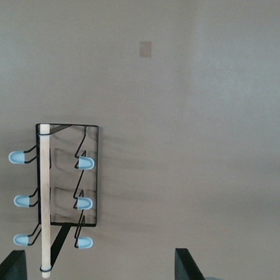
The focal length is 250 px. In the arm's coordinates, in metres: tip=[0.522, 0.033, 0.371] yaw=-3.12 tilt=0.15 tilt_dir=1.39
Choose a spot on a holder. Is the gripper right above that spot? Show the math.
Holder: pixel (85, 203)
Where the gripper would land: (118, 145)
Error right in the picture ≈ -0.051 m
Error up in the picture ≈ -0.067 m
Picture right, in the arm's axes = (cos(yaw), sin(yaw)) = (cos(-3.12), sin(-3.12)) = (-1.000, -0.022)
Picture up, in the arm's axes = (-sin(yaw), cos(yaw)) = (0.022, -1.000)
Move = error right * picture right + error up * picture up = -0.051 * (-1.000, -0.022) + (-0.067) * (0.022, -1.000) = (0.050, 0.068) m
New position = tip + move = (0.522, 0.033) + (0.050, 0.068) = (0.572, 0.101) m
Length of the move = sqrt(0.050^2 + 0.068^2) = 0.084 m
Lined up (within 0.02 m)? 0.084 >= 0.02, so no
